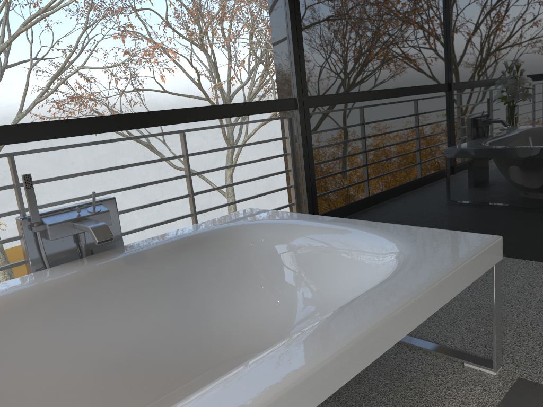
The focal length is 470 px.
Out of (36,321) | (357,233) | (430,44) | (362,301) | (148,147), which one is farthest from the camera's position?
(148,147)

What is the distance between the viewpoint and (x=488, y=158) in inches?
109

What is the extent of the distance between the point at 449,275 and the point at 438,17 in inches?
78.9

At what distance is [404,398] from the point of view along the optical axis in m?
1.62

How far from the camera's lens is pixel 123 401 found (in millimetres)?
1677

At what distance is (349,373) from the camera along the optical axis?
1038mm

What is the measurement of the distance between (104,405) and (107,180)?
2.72 metres

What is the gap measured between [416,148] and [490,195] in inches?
21.6

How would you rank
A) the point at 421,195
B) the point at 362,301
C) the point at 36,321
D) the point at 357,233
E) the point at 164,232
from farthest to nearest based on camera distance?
the point at 164,232 → the point at 421,195 → the point at 357,233 → the point at 36,321 → the point at 362,301

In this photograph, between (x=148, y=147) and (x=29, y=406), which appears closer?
(x=29, y=406)

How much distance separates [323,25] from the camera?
3398 millimetres

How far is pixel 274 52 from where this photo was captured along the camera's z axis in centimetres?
791

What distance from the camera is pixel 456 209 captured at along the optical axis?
9.77ft

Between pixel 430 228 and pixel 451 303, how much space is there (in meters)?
0.67

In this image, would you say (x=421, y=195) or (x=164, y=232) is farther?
(x=164, y=232)

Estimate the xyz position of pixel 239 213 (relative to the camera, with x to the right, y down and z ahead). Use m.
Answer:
(-0.17, 0.08, 2.45)

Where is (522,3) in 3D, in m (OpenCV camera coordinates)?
(1.33, -1.03, 2.48)

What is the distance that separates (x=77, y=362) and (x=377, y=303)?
1.11m

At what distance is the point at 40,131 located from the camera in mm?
2355

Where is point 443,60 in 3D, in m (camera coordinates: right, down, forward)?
(1.04, -0.84, 2.84)

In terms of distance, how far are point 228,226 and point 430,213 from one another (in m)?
1.53

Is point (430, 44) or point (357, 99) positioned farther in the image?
point (357, 99)

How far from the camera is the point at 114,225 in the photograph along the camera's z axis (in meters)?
2.09
